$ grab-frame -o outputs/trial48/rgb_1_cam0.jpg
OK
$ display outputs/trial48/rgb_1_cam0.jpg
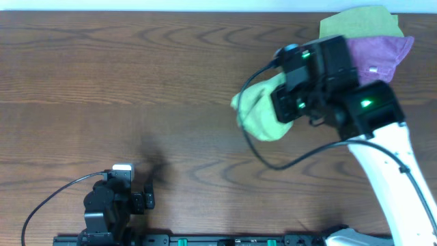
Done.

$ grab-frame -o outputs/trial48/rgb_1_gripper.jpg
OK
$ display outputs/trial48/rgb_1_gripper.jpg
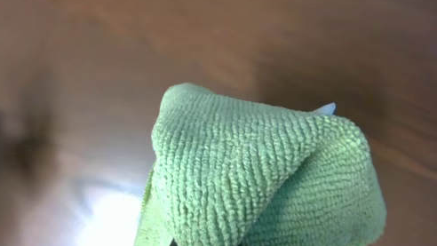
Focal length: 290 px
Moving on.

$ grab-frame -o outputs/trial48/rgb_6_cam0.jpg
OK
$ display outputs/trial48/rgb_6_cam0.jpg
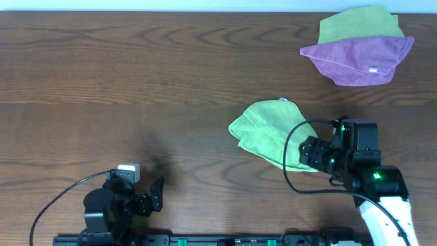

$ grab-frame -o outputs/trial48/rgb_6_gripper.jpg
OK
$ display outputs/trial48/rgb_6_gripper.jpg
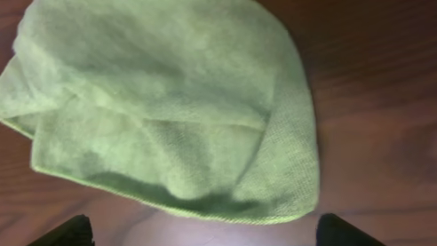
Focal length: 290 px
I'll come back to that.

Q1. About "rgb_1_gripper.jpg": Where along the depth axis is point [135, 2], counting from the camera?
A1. 41.6 cm

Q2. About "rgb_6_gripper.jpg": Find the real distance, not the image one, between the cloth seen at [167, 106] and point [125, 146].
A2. 6.1 cm

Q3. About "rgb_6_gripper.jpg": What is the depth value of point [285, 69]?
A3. 20.4 cm

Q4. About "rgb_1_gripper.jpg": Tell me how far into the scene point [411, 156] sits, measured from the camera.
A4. 35.3 cm

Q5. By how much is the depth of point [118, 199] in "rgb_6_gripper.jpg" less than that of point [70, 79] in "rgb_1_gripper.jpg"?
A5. 16.9 cm

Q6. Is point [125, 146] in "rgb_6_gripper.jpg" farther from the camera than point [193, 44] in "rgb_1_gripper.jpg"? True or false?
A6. false

